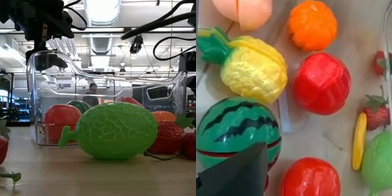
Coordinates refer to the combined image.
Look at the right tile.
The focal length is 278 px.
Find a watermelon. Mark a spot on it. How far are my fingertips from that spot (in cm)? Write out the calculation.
Where the fingertips would meet: pixel (346, 154), depth ≈ 11.0 cm
Watermelon: pixel (239, 131), depth ≈ 18.4 cm
Ahead = object depth - fingertip depth = 18.4 - 11.0 = 7.4 cm
Right of the fingertips ≈ -6.4 cm
Down from the fingertips ≈ -0.2 cm
Distance = √(ahead² + right² + down²) = √(7.4² + (-6.4)² + (-0.2)²) = 9.8 cm
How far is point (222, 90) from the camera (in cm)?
24.0
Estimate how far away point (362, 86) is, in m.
0.350
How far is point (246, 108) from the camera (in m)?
0.193
